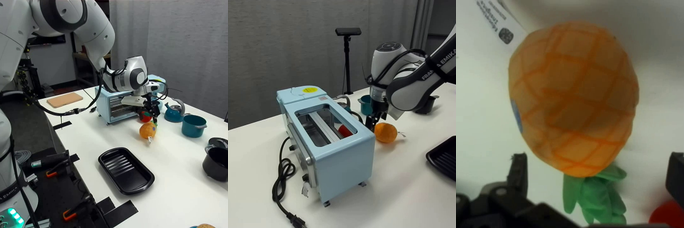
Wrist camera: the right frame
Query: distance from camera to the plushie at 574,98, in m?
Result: Approximately 0.142 m
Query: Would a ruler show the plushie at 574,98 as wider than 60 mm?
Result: Yes
